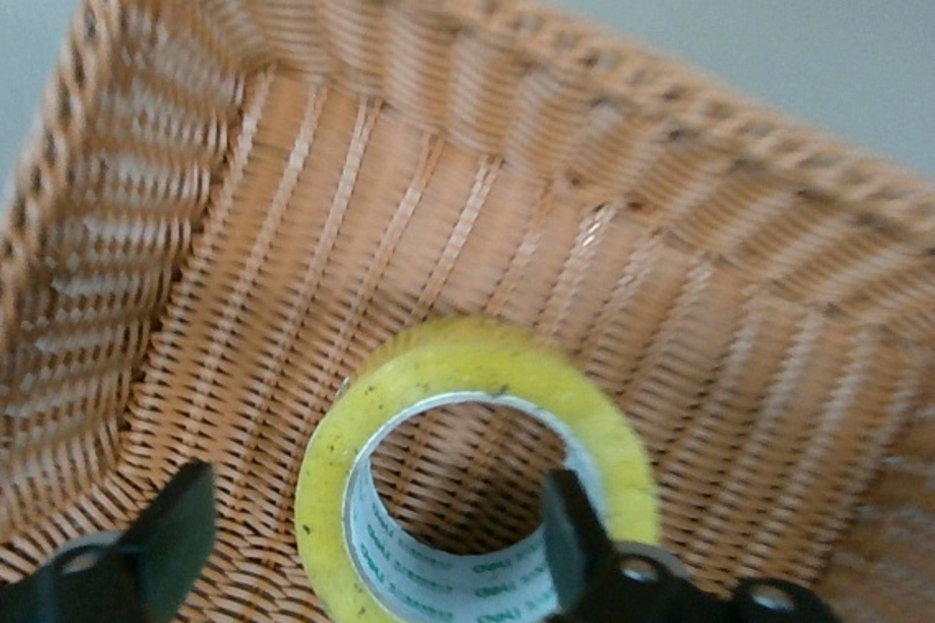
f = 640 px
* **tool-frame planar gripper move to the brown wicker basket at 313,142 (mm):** 29 to the left; 103 up
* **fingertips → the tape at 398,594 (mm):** 67
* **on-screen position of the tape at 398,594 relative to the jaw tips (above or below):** below
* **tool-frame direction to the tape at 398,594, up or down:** down
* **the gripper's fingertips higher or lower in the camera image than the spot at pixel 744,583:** higher
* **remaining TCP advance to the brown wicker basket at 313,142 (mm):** 83
